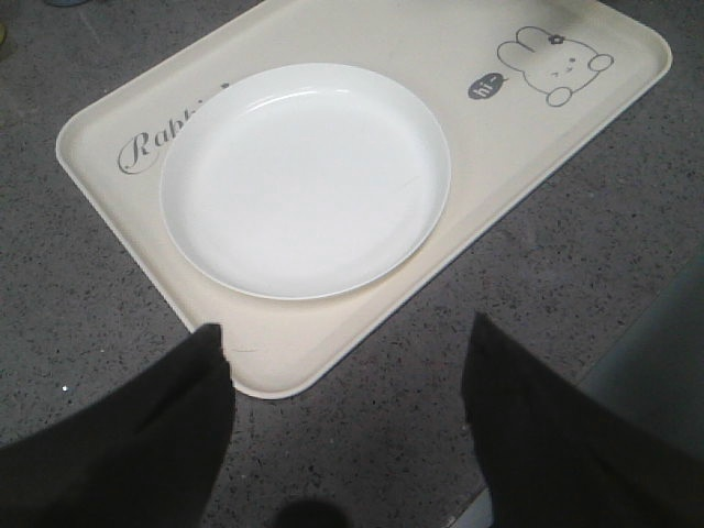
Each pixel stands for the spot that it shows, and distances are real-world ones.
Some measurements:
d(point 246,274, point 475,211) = 14.6 cm
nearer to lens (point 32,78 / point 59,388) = point 59,388
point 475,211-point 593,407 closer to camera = point 593,407
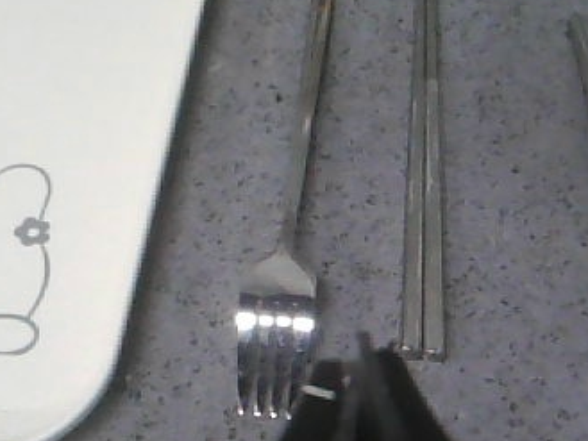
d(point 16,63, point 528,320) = 21.6 cm
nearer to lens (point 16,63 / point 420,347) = point 420,347
